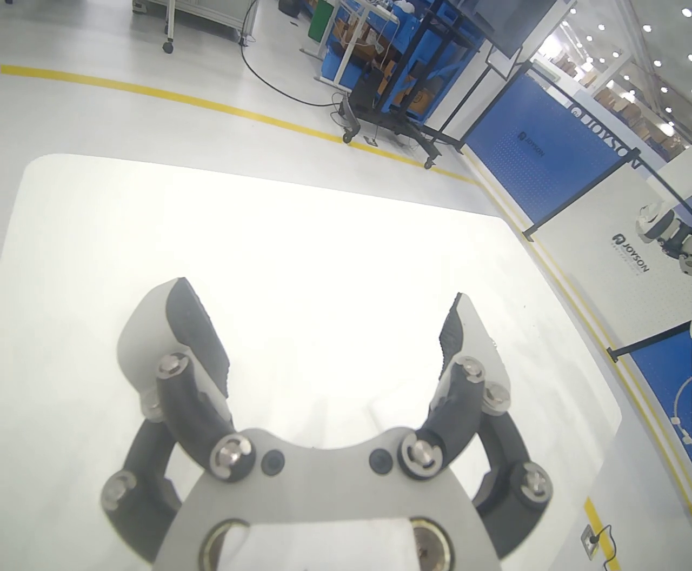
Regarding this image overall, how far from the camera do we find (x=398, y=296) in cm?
38.3

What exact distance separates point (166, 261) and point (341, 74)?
3067 millimetres

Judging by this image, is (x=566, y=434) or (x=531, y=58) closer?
(x=566, y=434)

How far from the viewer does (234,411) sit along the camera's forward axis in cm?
21.7

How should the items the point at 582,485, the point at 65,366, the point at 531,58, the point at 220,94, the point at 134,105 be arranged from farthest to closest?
the point at 531,58 > the point at 220,94 > the point at 134,105 > the point at 582,485 > the point at 65,366

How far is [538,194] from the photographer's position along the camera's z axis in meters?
2.678

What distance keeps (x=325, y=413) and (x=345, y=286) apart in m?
0.157

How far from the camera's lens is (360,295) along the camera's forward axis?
1.149 ft

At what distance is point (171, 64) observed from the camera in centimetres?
157.9

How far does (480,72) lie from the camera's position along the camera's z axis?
2.518 metres

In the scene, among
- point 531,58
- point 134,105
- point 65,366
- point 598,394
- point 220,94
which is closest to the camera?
point 65,366

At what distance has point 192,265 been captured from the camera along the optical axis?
0.865 feet

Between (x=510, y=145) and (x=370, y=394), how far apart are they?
3.668 meters

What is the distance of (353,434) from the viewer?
0.830ft

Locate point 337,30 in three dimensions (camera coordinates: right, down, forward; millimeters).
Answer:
(9, -2860, 2739)

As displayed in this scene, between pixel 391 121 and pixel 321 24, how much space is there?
7.082 feet

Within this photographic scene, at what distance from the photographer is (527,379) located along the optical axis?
43.0cm

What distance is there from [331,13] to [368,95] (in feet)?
7.238

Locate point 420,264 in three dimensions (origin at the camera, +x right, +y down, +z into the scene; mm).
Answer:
(147, -37, 452)

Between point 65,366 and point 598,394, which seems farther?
point 598,394

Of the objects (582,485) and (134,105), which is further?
(134,105)

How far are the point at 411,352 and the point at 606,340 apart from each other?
317.1 centimetres

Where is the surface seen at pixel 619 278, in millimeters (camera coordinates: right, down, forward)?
(2591, -57, 2185)
